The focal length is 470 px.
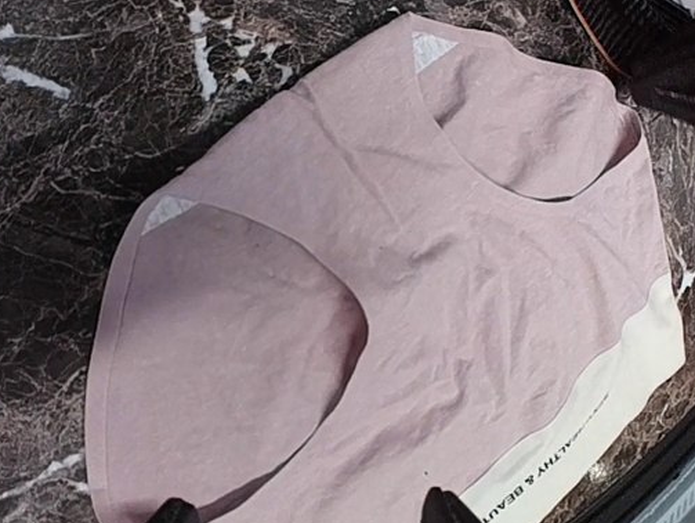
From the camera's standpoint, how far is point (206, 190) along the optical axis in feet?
0.519

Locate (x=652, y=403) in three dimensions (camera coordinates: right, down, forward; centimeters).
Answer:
(21.8, 9.8, 27.9)

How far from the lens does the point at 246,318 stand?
7.01 inches

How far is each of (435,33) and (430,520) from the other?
19.2 centimetres

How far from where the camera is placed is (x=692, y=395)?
0.302 metres

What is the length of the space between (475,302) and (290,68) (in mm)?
131

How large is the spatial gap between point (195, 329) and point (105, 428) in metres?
0.056

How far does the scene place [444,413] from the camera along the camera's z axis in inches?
8.43

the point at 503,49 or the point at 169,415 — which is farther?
the point at 503,49

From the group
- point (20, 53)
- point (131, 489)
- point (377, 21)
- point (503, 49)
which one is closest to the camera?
point (20, 53)

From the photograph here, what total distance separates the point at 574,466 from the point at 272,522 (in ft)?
0.612

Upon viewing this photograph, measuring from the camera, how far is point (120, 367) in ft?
0.535

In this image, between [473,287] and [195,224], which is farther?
[473,287]

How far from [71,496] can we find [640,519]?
1.289 ft

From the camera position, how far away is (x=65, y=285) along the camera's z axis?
0.154 metres

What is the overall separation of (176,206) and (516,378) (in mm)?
180

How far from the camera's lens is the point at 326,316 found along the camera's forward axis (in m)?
0.190

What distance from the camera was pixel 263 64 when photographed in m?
0.173

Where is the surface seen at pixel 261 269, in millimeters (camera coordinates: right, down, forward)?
(-32, 3, 176)

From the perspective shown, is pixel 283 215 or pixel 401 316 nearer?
pixel 283 215

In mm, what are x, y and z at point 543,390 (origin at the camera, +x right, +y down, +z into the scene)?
(107, 69, 236)

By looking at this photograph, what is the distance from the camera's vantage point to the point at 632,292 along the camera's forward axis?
0.840 feet

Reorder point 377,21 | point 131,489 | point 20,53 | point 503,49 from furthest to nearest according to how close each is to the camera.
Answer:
point 503,49, point 377,21, point 131,489, point 20,53
